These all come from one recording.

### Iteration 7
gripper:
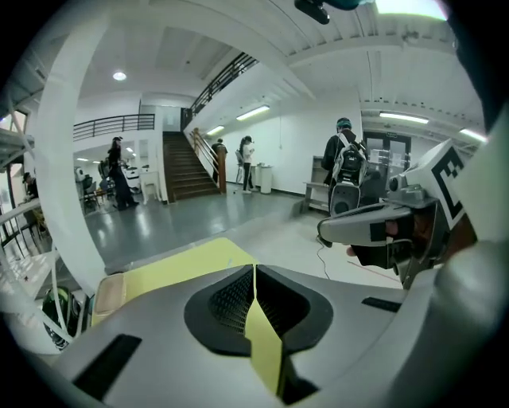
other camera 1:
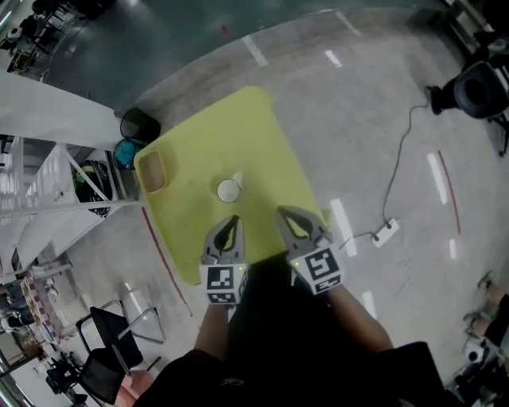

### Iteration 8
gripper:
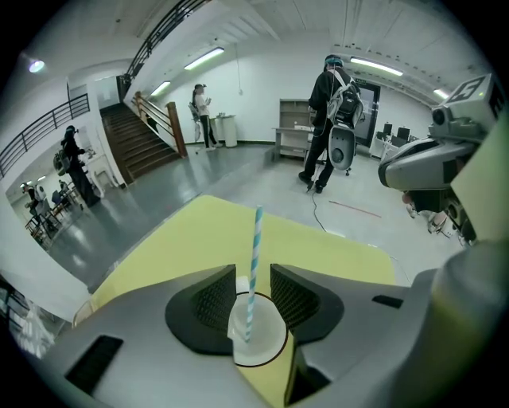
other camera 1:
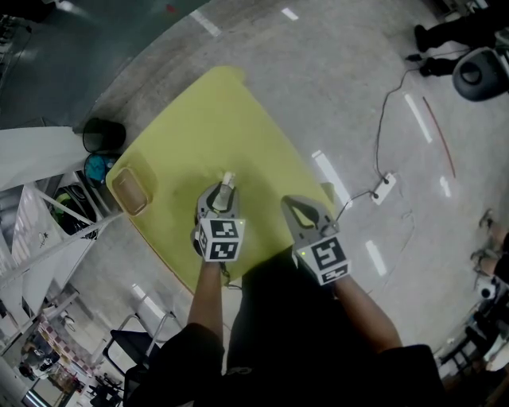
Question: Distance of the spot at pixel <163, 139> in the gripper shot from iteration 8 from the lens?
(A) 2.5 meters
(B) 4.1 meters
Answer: (A)

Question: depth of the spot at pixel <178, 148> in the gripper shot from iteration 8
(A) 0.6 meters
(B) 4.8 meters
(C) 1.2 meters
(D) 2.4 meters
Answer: (D)

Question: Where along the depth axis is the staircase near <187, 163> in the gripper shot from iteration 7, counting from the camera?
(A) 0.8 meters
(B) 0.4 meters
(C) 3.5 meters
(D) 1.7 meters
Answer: (C)

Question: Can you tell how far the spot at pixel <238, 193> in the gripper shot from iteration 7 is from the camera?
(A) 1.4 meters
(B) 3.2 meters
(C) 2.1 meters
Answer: (B)

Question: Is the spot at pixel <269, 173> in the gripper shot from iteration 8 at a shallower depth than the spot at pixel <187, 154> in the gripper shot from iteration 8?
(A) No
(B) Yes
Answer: (B)

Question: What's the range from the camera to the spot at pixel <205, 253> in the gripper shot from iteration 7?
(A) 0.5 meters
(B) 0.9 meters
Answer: (A)

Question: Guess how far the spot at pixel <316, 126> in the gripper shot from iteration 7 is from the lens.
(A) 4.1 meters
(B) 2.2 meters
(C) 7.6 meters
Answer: (B)

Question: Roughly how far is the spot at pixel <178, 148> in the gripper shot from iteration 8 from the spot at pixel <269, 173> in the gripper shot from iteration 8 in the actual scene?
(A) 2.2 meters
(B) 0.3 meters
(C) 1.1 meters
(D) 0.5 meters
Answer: (A)

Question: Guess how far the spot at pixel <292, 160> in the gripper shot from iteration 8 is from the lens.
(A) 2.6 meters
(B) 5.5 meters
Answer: (A)

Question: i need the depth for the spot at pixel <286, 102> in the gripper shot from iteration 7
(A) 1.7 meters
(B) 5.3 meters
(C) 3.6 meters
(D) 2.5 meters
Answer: (D)

